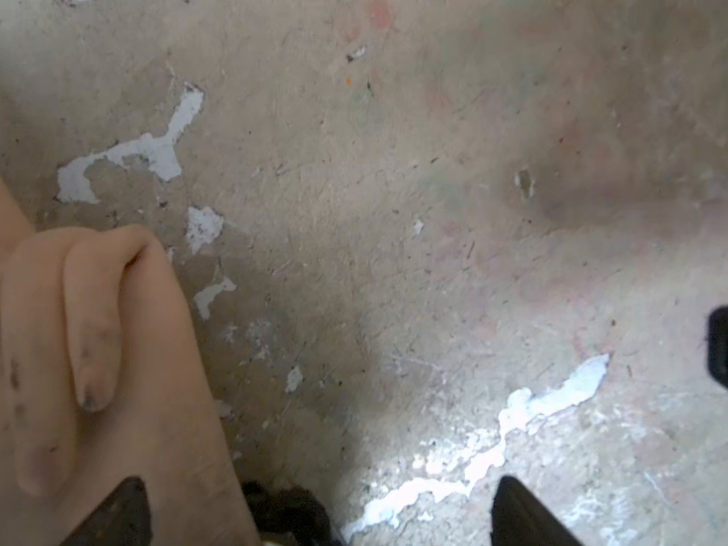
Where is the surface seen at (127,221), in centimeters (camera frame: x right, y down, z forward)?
(-8.5, -1.7, 15.2)

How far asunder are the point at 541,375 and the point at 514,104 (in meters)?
0.086

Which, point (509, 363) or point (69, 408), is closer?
point (69, 408)

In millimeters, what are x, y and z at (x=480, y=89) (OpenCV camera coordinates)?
(39, -59, 155)

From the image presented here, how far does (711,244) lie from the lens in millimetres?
158

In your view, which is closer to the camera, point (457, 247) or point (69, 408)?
point (69, 408)

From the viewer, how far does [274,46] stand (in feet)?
0.500

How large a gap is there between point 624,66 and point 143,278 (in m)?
0.166

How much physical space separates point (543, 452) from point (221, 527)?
4.19 inches

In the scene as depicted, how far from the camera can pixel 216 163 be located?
153 mm

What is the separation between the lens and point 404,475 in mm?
157

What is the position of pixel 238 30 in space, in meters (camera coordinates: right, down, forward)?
(-0.045, -0.081, 0.152)

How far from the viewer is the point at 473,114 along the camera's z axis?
0.155 meters

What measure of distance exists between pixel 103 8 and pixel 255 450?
158mm

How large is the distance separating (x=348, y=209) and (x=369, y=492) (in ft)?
0.299

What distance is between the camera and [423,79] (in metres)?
0.154

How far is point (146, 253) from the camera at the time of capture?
121mm

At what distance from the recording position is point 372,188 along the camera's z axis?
0.507 ft

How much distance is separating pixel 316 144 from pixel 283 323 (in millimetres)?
59

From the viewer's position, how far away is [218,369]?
0.155 metres
